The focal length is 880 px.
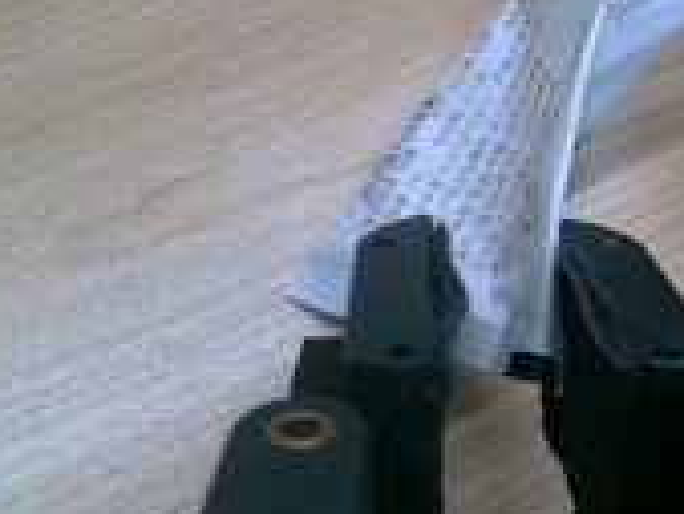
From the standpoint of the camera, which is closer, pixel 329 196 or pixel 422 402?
pixel 422 402

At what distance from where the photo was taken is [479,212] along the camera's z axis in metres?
0.109

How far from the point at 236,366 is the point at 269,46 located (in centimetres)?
4.8

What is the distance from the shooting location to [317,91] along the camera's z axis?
0.130 meters

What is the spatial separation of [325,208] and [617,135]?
0.047 m

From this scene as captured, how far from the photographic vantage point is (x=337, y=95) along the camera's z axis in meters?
0.131

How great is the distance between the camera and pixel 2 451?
4.38 inches

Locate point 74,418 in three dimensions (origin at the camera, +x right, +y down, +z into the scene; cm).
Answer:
(-3.3, 2.0, 11.3)

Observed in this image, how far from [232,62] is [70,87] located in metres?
0.023

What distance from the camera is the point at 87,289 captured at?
4.66 inches

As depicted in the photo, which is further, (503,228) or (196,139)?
(196,139)

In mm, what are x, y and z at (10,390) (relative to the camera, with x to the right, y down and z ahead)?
(-41, 17, 114)

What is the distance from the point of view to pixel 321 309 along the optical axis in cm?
11.8

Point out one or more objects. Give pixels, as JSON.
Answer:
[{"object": "small white printed packet", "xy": [532, 107]}]

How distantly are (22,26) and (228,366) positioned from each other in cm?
5.8

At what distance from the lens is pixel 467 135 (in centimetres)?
11.4

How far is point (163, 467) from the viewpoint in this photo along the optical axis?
0.368ft

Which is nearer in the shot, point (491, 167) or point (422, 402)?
point (422, 402)
